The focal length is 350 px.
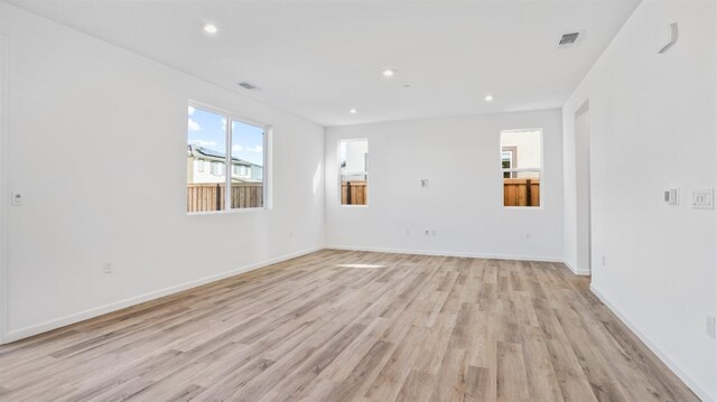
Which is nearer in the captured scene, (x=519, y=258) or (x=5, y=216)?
(x=5, y=216)

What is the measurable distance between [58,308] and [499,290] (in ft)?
14.5

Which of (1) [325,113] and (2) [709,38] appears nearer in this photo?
(2) [709,38]

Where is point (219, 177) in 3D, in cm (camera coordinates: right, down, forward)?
(-193, -33, 483)

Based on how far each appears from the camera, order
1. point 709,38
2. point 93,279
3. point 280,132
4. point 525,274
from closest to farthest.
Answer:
point 709,38 → point 93,279 → point 525,274 → point 280,132

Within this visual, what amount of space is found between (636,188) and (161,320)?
4144 millimetres

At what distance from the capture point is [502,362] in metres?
2.36

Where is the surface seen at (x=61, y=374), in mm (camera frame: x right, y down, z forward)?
(-1874, 1094, 2201)

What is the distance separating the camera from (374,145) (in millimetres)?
7180

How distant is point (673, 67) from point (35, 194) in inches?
185

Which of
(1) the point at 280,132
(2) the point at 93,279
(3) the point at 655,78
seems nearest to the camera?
(3) the point at 655,78

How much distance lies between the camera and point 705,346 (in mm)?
1876

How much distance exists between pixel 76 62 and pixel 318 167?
178 inches

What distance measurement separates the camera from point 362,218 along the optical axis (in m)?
7.28

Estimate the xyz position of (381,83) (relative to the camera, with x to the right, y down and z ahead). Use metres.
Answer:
(0.30, -1.55, 4.59)

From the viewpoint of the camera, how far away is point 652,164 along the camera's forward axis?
8.04 ft

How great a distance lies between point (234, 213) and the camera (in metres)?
5.00

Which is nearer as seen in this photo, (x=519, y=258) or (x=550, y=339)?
(x=550, y=339)

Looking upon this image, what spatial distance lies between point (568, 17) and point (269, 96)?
384cm

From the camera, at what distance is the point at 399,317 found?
3252 millimetres

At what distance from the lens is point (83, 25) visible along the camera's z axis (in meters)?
3.03

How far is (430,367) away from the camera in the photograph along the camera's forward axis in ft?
7.48

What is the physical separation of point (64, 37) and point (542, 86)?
17.5 feet
